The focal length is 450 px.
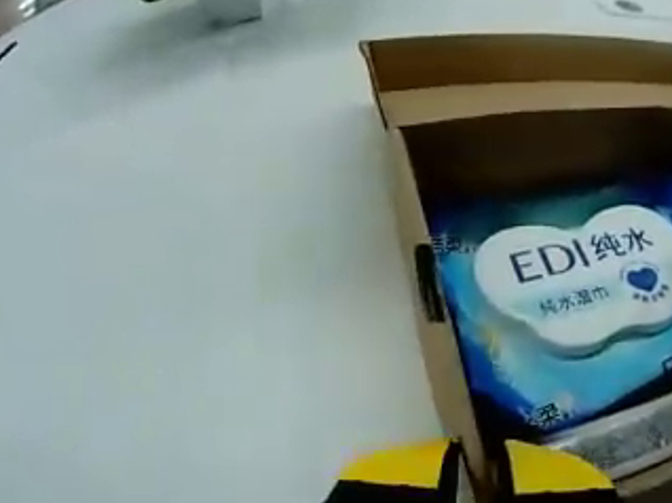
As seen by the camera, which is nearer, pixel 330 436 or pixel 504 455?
pixel 504 455

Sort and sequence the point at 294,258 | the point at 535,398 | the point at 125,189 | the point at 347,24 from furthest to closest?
the point at 347,24, the point at 125,189, the point at 294,258, the point at 535,398

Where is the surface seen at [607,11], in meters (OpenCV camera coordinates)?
(0.311, -0.301, 0.413)

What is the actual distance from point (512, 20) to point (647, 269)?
0.356m

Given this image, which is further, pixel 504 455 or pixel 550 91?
pixel 550 91

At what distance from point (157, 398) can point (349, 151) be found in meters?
0.204

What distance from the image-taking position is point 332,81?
36.8cm

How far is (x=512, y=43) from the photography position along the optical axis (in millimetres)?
290

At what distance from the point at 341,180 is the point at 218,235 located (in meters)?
0.089

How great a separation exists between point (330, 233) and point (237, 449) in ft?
0.440

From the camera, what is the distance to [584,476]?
7.5 cm

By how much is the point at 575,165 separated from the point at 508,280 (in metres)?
0.070

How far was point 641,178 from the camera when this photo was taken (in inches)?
7.78

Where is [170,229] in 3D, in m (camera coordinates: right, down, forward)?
(-0.117, -0.014, 0.296)

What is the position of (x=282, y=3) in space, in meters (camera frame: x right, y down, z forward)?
(-0.085, -0.294, 0.484)

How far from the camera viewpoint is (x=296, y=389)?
21.5cm

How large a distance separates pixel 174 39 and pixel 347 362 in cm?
47.4

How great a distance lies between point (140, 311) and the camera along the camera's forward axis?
0.261 metres

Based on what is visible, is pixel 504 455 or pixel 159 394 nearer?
pixel 504 455

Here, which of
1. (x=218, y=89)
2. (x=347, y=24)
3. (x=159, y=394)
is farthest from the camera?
(x=347, y=24)

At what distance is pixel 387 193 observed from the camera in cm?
27.9

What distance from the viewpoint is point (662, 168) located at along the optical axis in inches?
7.58

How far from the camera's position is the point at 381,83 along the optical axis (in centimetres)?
30.9
